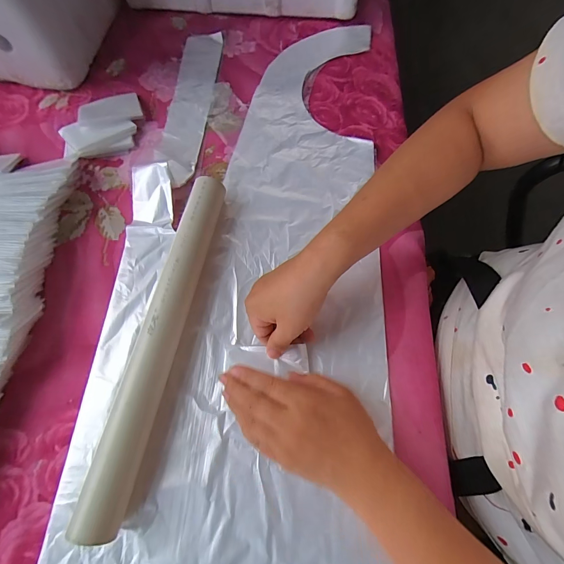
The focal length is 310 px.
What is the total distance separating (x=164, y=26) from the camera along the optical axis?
515 mm

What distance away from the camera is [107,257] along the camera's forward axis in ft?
1.21

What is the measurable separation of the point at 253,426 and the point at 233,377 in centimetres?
4.5

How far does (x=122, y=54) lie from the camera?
48.8cm

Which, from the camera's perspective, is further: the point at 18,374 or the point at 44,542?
the point at 18,374

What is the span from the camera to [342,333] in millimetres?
335

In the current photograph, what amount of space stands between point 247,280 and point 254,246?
0.149ft

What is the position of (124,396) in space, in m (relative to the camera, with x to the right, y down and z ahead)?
(-0.140, 0.101, 0.273)

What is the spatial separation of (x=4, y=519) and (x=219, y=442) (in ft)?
0.65

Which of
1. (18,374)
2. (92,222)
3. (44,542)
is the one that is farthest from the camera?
(92,222)

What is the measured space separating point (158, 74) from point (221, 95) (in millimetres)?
117

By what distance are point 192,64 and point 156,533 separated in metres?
0.60

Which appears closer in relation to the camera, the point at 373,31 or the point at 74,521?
the point at 74,521

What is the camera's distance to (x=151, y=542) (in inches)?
10.52

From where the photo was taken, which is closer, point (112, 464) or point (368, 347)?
point (112, 464)

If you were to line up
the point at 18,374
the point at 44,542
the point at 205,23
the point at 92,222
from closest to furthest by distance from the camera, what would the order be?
the point at 44,542, the point at 18,374, the point at 92,222, the point at 205,23

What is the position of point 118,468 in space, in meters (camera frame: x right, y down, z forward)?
(-0.136, 0.155, 0.257)

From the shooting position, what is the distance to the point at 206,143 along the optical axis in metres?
0.43

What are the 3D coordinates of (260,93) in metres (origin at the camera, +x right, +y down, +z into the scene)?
(-0.032, -0.279, 0.458)

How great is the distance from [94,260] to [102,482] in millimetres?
234

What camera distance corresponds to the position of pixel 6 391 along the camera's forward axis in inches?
12.32

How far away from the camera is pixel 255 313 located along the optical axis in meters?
0.29

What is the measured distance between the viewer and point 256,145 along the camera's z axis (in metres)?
0.42
